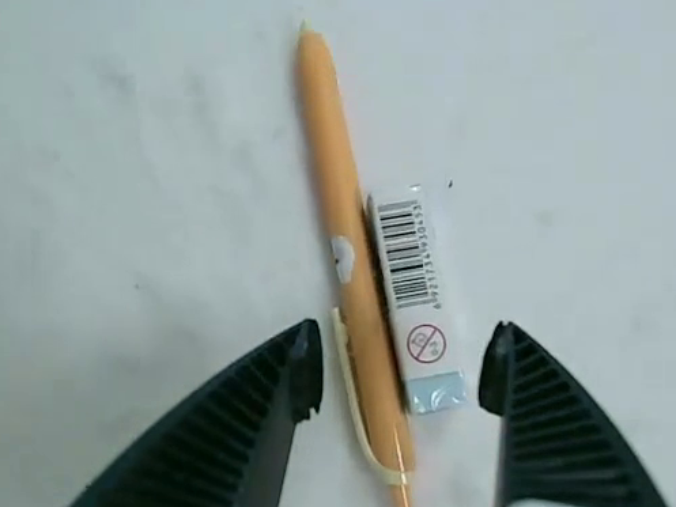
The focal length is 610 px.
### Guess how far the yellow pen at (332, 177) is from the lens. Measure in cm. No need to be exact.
19 cm

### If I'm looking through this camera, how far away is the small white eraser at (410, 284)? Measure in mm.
169 mm

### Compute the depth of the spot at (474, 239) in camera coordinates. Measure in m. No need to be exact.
0.19 m

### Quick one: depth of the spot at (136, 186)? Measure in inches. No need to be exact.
8 in

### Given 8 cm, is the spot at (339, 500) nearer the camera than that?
no

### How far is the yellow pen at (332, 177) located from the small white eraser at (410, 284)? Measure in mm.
42 mm

